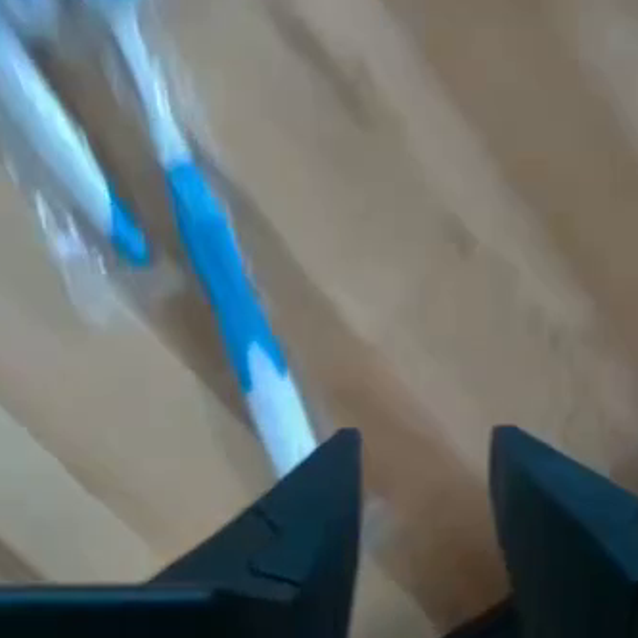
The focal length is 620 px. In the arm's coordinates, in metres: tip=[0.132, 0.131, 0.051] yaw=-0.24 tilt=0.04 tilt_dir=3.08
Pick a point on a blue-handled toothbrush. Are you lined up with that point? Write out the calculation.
Blue-handled toothbrush: at (211, 286)
Where the gripper would land: (424, 327)
Error right in the image ≈ -0.056 m
Error up in the image ≈ 0.012 m
Image right, in the arm's axes = (cos(yaw), sin(yaw)) = (cos(-0.24), sin(-0.24)) = (0.971, -0.238)
Image up, in the arm's axes = (-sin(yaw), cos(yaw)) = (0.238, 0.971)
Move = error right · image right + error up · image up = -0.056 · (0.971, -0.238) + 0.012 · (0.238, 0.971) = (-0.052, 0.025) m
New position = tip + move = (0.132, 0.131) + (-0.052, 0.025) = (0.080, 0.156) m
Distance to move = √((-0.052)² + 0.025²) = 0.058 m
Lined up (within 0.02 m)? 0.058 ≥ 0.02, so no
